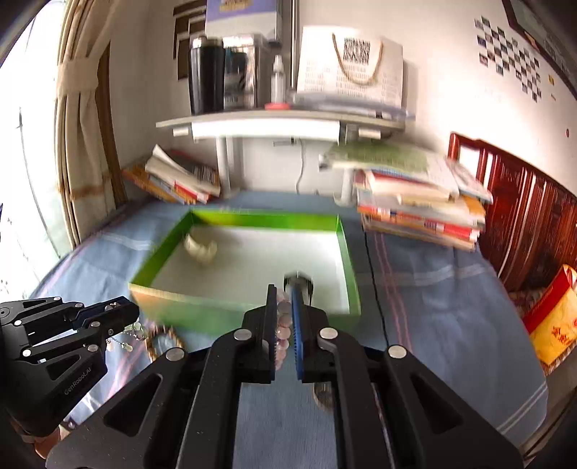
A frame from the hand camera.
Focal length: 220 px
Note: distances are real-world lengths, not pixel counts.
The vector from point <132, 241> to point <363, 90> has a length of 61.3 cm.
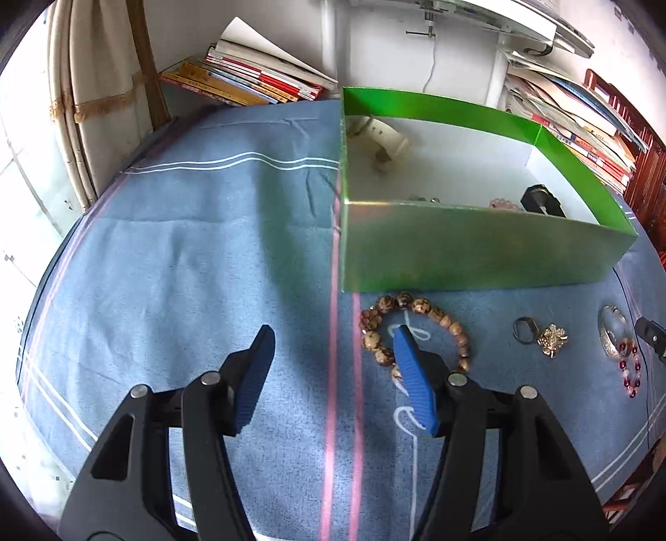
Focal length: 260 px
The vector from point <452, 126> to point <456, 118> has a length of 1.2 cm.
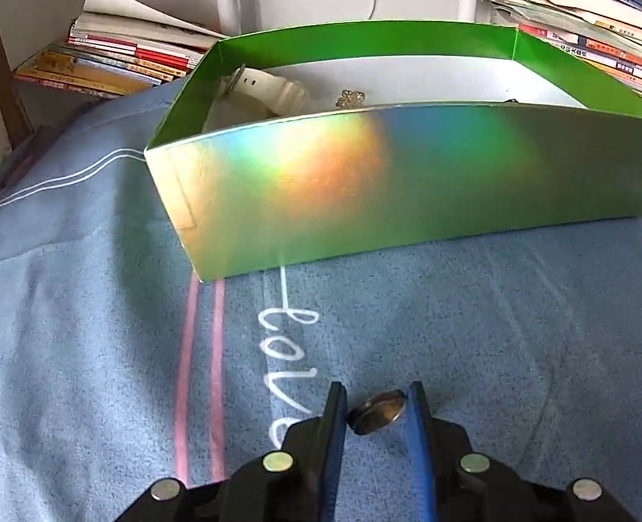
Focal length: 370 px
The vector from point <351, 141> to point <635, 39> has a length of 45.3 cm.
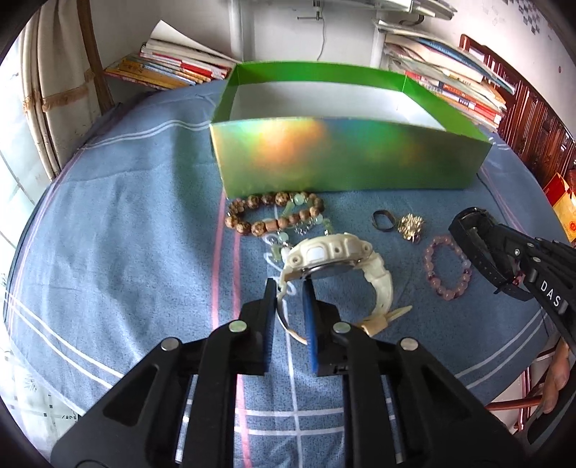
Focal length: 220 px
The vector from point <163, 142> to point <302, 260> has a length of 25.3 cm.
